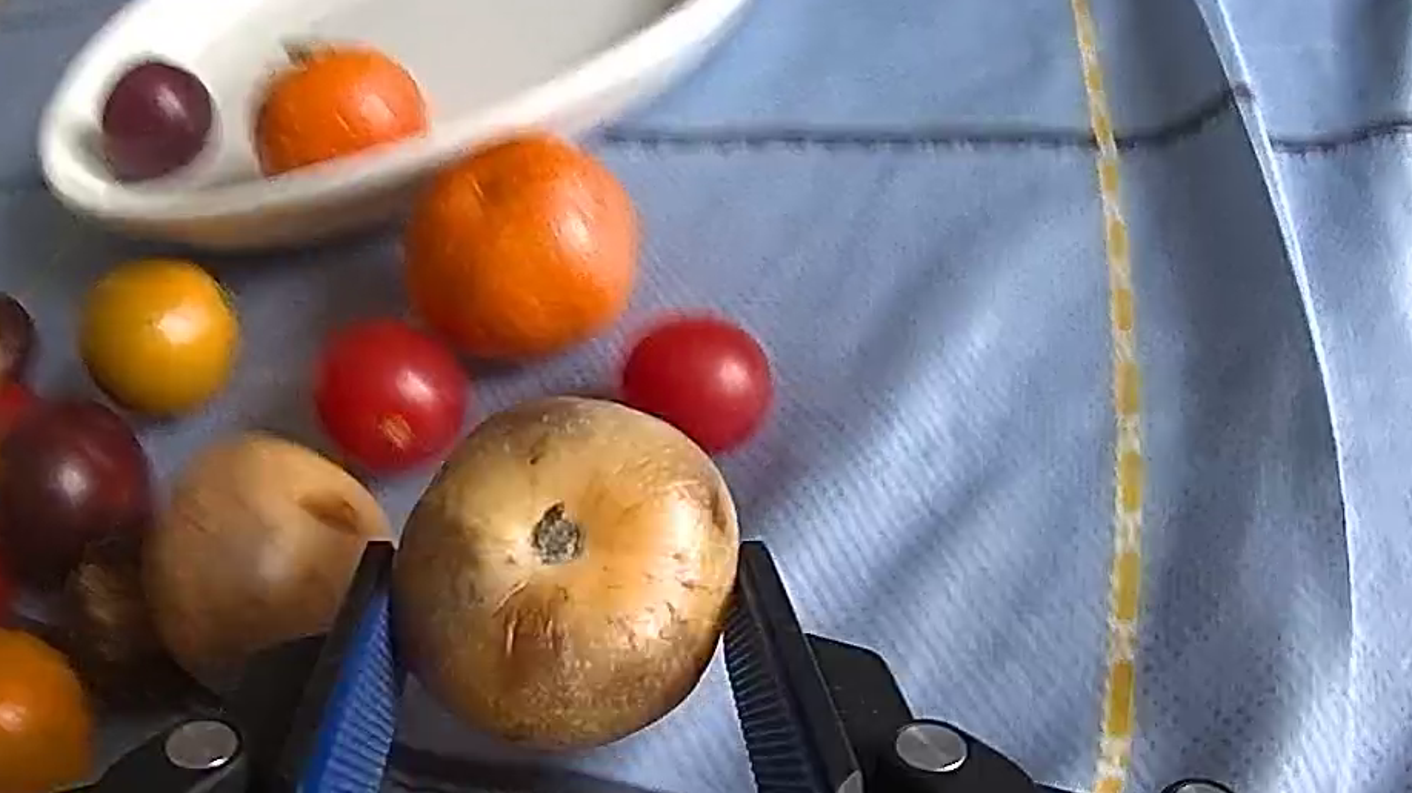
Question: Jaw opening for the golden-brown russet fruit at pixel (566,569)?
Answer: About 4.0 cm.

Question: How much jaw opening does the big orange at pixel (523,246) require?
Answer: About 4.8 cm.

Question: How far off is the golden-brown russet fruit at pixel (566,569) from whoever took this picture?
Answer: About 10.5 cm.

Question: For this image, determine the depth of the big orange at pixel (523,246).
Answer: About 17.8 cm.

